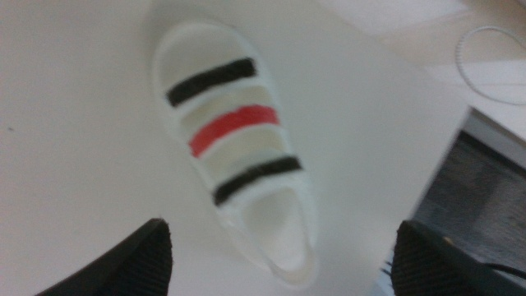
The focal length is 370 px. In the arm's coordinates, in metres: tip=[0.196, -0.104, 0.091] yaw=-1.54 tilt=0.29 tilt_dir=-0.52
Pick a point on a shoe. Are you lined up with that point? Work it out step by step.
Shoe: pixel (237, 156)
Where the gripper would land: (257, 207)
Offset right in the image ~ -0.008 m
Offset up in the image ~ 0.023 m
Image right, in the arm's axes = (cos(yaw), sin(yaw)) = (cos(-1.54), sin(-1.54)) = (0.031, -1.000)
Image up, in the arm's axes = (-sin(yaw), cos(yaw)) = (1.000, 0.031)
Move = offset right * image right + offset up * image up = -0.008 * (0.031, -1.000) + 0.023 * (1.000, 0.031) = (0.023, 0.009) m
Target = tip + move = (0.196, -0.104) + (0.023, 0.009) = (0.219, -0.095) m
Distance to move = sqrt(0.023**2 + 0.009**2) = 0.025 m
Lined up (within 0.02 m)? 0.025 >= 0.02, so no
